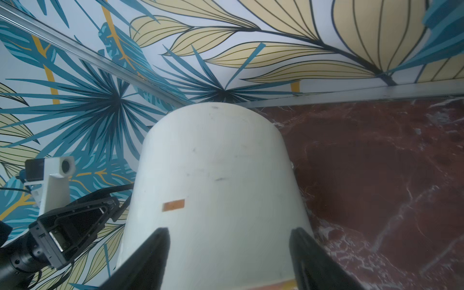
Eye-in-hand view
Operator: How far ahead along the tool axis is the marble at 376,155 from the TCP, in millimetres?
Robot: Around 147 millimetres forward.
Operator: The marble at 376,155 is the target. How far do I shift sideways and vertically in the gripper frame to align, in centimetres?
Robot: It's 21.8 centimetres to the right and 3.5 centimetres down in the gripper's frame.
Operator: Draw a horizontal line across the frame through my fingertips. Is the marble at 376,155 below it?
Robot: No.
